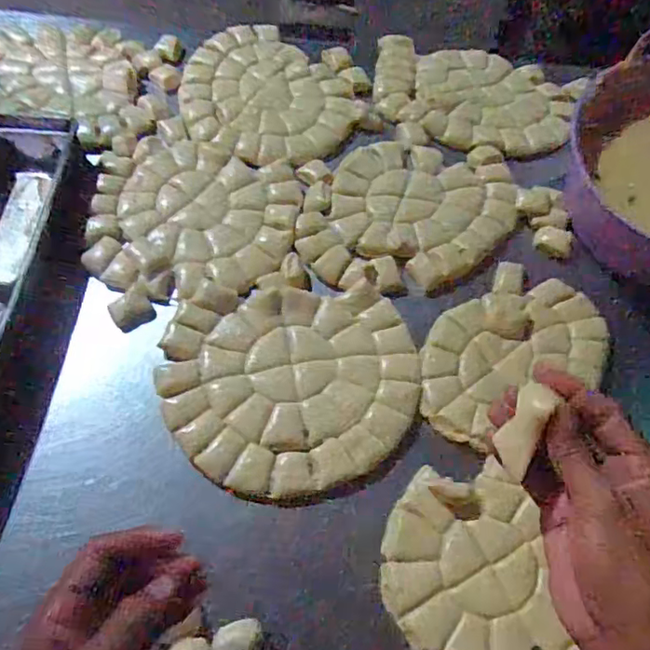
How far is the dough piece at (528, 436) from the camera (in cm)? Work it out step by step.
Edge pixels: (546, 385), (504, 469)
Actual size ≈ 5.4 cm
Size in pixels = sqrt((546 - 504)^2 + (469 - 385)^2) = 94 px
Focal length ≈ 580 px
Depth = focal length * actual size / size in pixels = 580 * 5.4 / 94 = 33.3 cm
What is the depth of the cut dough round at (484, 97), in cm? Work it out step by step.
Edge pixels: (415, 90), (572, 114)
Actual size ≈ 20.9 cm
Size in pixels = sqrt((572 - 415)^2 + (114 - 90)^2) = 159 px
Depth = focal length * actual size / size in pixels = 580 * 20.9 / 159 = 76.2 cm
